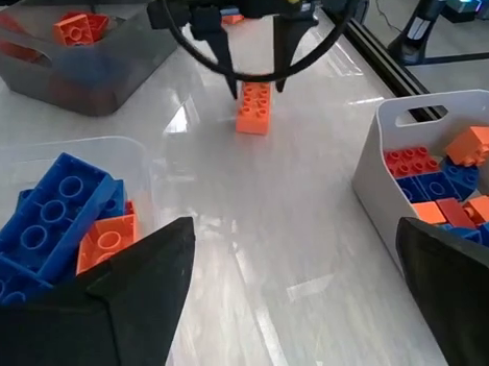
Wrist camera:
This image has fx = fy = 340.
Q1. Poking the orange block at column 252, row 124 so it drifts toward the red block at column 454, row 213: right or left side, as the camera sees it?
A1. left

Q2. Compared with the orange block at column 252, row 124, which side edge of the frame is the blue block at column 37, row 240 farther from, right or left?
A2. right

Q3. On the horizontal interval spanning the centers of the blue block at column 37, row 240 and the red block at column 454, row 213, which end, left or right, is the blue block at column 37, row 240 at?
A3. left

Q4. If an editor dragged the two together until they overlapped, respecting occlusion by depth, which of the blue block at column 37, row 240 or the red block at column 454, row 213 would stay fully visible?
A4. the blue block

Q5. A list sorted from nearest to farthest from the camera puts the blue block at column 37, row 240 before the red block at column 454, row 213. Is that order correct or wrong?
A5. correct

